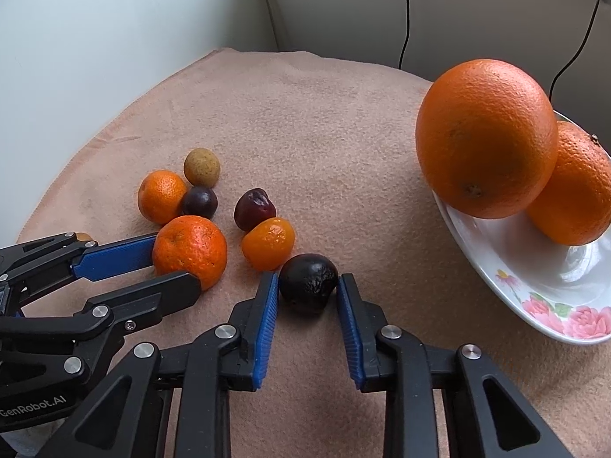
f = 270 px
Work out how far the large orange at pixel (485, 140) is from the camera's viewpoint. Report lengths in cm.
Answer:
Its depth is about 7.1 cm.
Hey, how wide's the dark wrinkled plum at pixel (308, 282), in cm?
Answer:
Around 2.5 cm across.
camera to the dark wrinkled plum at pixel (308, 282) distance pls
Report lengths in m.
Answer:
About 0.112 m from the camera.
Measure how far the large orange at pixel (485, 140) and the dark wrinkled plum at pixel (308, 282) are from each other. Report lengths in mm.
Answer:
88 mm or so.
